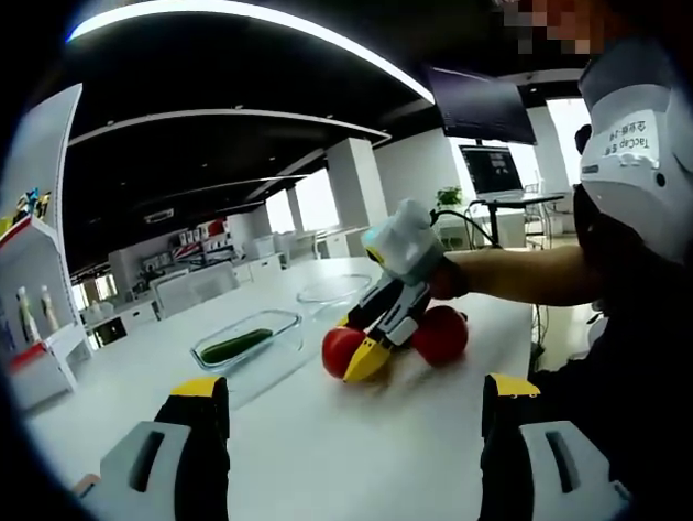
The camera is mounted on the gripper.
Which is closest to the camera between the spot at pixel (283, 243) and the spot at pixel (444, 401)?

the spot at pixel (444, 401)

Which is closest to the camera between the spot at pixel (190, 302) and the spot at pixel (288, 452)?

the spot at pixel (288, 452)

Which is closest to the camera between the spot at pixel (202, 221) and the spot at pixel (427, 152)?

the spot at pixel (427, 152)

